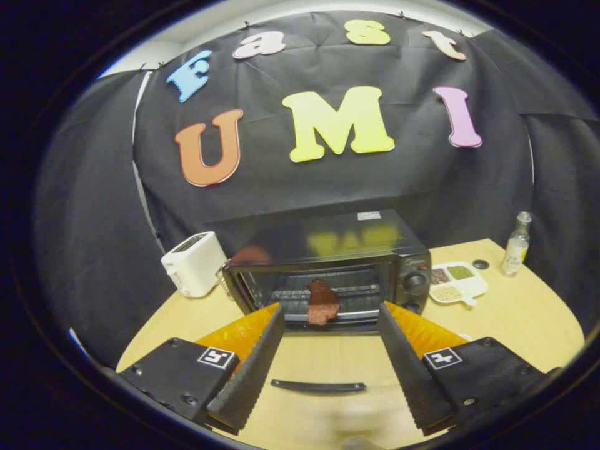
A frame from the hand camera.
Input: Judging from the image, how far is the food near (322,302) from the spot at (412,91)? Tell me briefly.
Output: 81.9 cm or so.
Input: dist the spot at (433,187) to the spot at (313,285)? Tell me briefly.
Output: Around 55.3 cm, point to point.
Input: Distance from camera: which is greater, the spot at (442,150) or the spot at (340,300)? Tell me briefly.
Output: the spot at (442,150)
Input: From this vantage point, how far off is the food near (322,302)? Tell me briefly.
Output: The depth is 35.2 cm.
